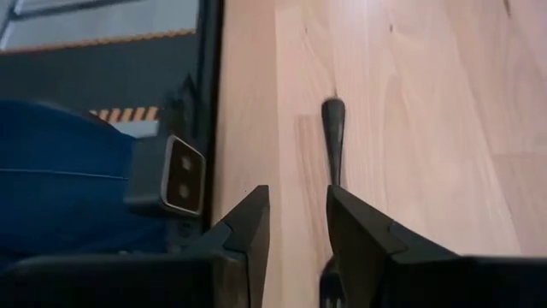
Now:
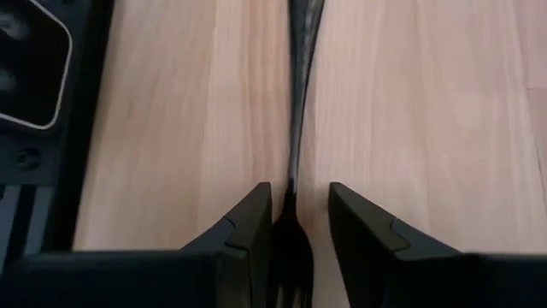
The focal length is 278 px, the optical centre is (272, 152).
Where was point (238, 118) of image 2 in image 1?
[300, 194]
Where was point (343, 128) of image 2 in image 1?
[366, 195]
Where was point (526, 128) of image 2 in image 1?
[495, 183]
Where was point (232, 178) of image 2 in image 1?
[300, 232]
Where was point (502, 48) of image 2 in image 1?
[470, 129]
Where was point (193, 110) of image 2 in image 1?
[272, 192]
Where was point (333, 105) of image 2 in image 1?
[358, 180]
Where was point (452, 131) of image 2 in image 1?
[441, 190]
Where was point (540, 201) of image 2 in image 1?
[513, 234]
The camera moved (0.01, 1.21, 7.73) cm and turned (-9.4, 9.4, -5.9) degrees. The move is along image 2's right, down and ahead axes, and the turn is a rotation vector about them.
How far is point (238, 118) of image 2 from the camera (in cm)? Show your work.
Match in image 1: (300, 194)
Lens distortion: small
With the camera's turn undone = (300, 194) rotated by (9.4, -9.4, 5.9) degrees = (252, 148)
Disparity in y = 148 − 118 = 30 px
Pixels from centre = 148 − 152 = -4 px
Depth = (focal length × move down − pixels from centre × move ahead) ÷ disparity = (278 × 1.21 − (-4) × 7.73) ÷ 30 = (336.38 − (-30.92)) ÷ 30 = 367.3 ÷ 30 = 12.2 cm
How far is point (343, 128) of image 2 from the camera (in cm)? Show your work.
Match in image 1: (366, 195)
Lens distortion: small
With the camera's turn undone = (366, 195) rotated by (9.4, -9.4, 5.9) degrees = (314, 155)
Disparity in x = 314 − 343 = -29 px
Pixels from centre = 314 − 272 = 42 px
Depth = (focal length × move right − pixels from centre × move ahead) ÷ disparity = (278 × 0.01 − 42 × 7.73) ÷ (-29) = (2.78 − 324.66) ÷ (-29) = -321.88 ÷ (-29) = 11.1 cm
